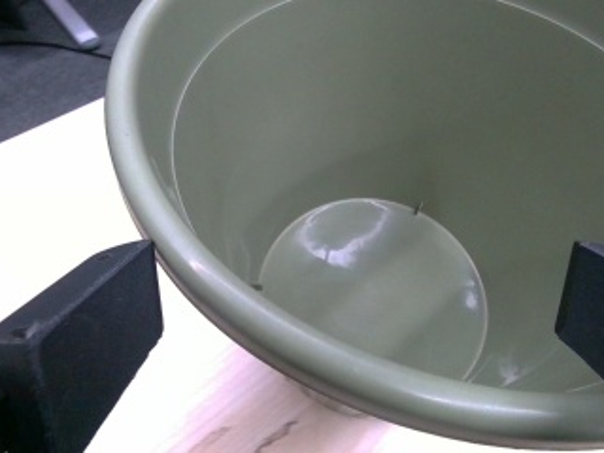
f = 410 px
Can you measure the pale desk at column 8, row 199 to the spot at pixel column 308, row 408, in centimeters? Approx. 29.0 cm.
